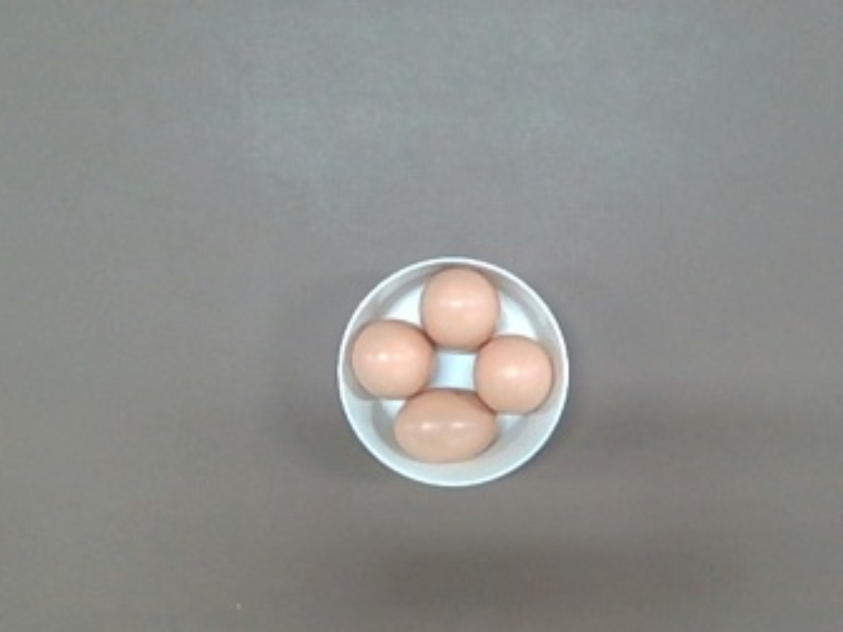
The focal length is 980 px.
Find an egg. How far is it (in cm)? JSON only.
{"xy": [444, 426], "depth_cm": 51.3}
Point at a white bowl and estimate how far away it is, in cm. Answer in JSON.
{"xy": [393, 300], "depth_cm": 52.5}
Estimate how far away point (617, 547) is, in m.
0.570
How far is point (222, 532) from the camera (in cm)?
57.8
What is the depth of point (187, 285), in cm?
54.7
